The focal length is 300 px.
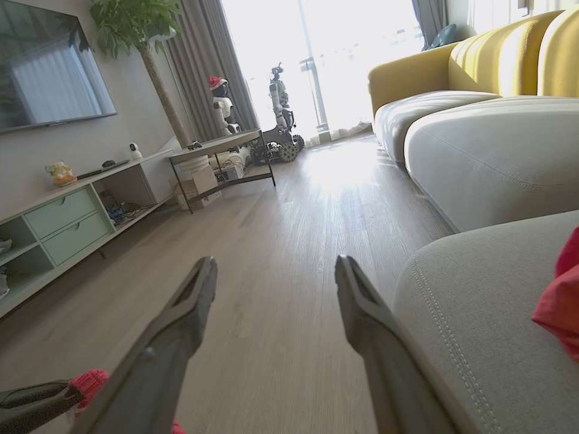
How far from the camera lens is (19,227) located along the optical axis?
1.34 meters

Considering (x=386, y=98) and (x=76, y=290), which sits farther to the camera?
(x=386, y=98)

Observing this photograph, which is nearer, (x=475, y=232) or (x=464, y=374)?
(x=464, y=374)

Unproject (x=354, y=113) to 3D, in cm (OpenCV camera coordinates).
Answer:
(78.6, -126.7, 370.6)

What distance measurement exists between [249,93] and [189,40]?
0.90 m

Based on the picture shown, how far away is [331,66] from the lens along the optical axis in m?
3.57

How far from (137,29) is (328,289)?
288.4 cm

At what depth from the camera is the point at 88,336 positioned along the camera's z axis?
1125 millimetres

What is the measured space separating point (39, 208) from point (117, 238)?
0.91m

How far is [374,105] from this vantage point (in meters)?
2.76

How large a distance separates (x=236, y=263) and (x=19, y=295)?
97.4cm

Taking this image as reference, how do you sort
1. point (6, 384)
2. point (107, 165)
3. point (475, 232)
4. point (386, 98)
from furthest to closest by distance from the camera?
1. point (386, 98)
2. point (107, 165)
3. point (6, 384)
4. point (475, 232)

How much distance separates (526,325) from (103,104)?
2818 millimetres

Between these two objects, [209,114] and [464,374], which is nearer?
[464,374]

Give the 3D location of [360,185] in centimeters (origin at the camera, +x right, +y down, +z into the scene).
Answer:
(43.8, -19.5, 189.3)

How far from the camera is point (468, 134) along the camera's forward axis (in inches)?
37.98

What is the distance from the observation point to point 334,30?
11.289 ft

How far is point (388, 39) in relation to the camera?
340.3 centimetres

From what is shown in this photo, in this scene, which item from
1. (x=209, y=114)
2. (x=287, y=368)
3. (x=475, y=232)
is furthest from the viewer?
(x=209, y=114)

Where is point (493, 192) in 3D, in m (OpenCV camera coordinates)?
(0.459, -0.055, 0.699)

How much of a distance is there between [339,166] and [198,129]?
2050 mm

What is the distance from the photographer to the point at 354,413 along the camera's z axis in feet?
2.00

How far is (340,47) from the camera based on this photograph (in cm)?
349.5
